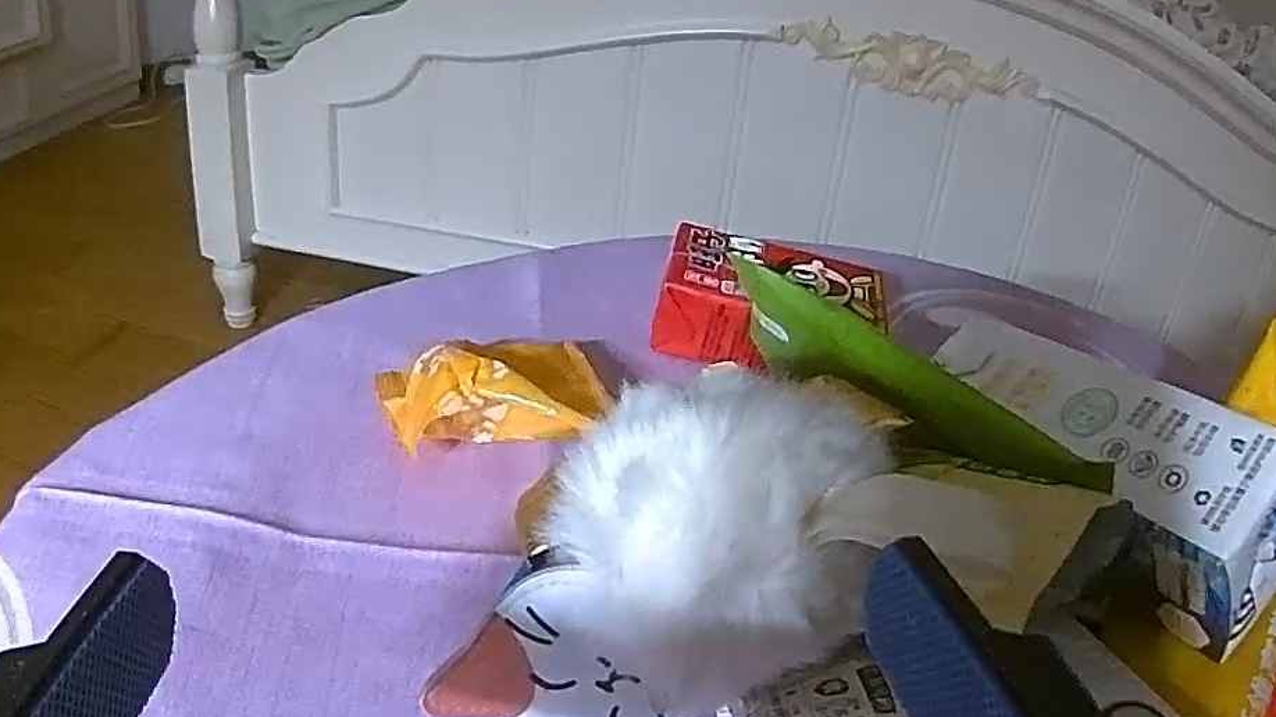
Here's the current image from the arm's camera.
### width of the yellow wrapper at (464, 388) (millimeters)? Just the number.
30

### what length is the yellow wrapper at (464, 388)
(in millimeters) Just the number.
70

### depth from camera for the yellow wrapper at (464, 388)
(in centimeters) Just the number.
25

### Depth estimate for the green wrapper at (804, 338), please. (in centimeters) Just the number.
24

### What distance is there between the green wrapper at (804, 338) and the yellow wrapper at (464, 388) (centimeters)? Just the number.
10

